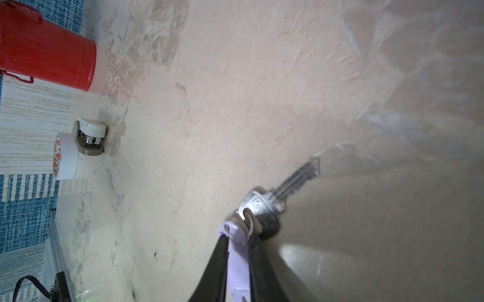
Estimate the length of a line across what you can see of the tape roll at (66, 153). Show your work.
True span ≈ 8.8 cm
Edge pixels: (65, 179), (66, 133)
Apparent span = √((66 - 65)² + (179 - 133)²) = 46 px
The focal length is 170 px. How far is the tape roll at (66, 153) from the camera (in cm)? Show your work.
Distance = focal length · true span / apparent span = 170 · 8.8 / 46 = 32.5 cm
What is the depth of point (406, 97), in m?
0.065
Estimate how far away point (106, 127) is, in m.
0.245
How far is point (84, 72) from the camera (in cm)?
29.9
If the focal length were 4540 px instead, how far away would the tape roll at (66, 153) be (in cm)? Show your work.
Distance = focal length · true span / apparent span = 4540 · 8.8 / 46 = 868.5 cm
